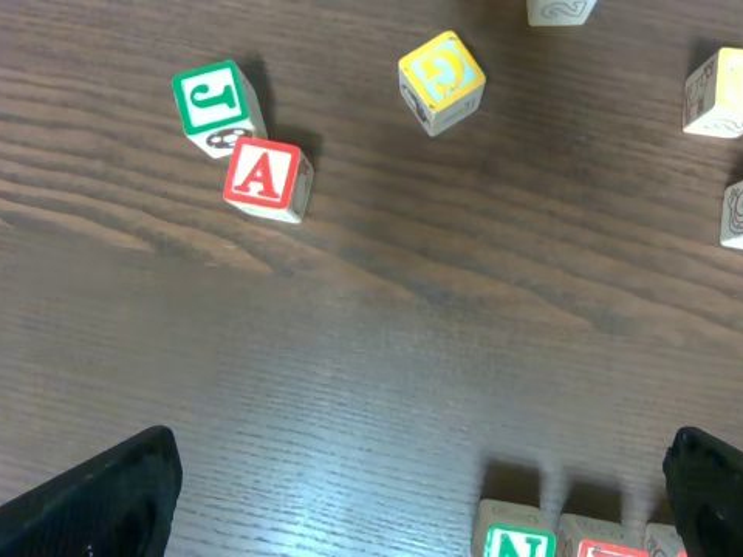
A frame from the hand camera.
Is it wrong to say that the yellow cube at pixel column 736, row 84 sits left of the red-bordered cube at pixel column 268, row 180 from the camera's point of view?
A. yes
B. no
A.
Of the two ends of the x-interval covering the red-bordered cube at pixel column 268, row 180 and the yellow cube at pixel column 736, row 84, which, left or right, is set by the red-bordered cube at pixel column 268, row 180?
A. right
B. left
B.
